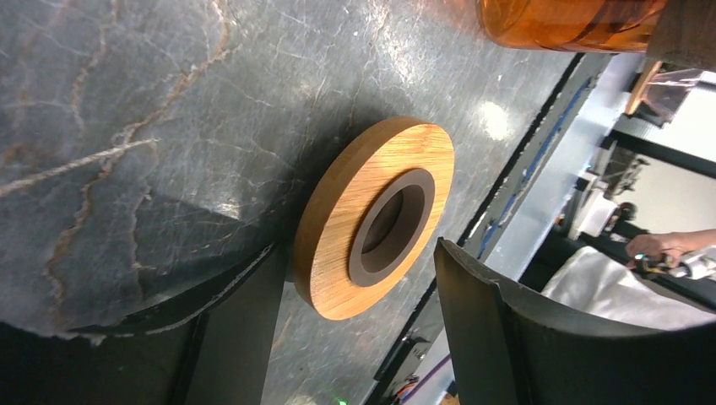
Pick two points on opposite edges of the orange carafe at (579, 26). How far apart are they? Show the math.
True span: about 7.4 cm
Edge pixels: (484, 26), (654, 26)
Span in the image = 654 - 484 = 170 px
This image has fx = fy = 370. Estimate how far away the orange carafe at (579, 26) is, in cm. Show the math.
Distance = focal length * true span / span in the image = 370 * 7.4 / 170 = 16.1 cm
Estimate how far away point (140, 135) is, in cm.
9.1
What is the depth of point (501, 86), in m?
0.25
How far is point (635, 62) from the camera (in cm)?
65.5
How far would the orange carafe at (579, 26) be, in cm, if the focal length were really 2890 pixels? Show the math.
Distance = focal length * true span / span in the image = 2890 * 7.4 / 170 = 125.8 cm
